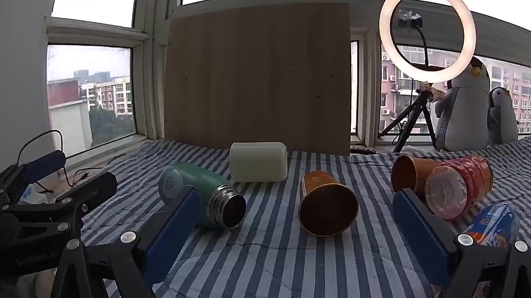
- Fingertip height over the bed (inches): 5.0
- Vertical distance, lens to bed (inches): 7.4
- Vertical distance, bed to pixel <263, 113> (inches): 3.5
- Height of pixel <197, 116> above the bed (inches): 3.1
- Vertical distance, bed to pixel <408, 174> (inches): 1.3
